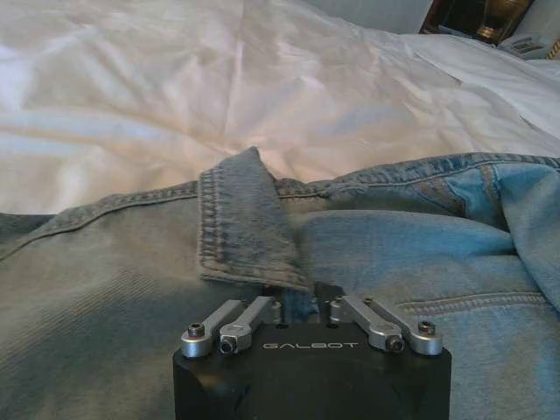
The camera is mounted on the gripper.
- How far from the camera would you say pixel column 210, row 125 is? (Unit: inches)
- 15.5 inches
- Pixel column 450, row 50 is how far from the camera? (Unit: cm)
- 106.9 centimeters
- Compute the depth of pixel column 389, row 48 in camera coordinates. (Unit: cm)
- 112.5 centimeters
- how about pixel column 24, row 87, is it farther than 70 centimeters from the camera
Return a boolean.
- false
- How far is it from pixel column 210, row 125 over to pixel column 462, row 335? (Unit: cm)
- 31.8 centimeters
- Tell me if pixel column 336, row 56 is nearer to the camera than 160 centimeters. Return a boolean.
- true
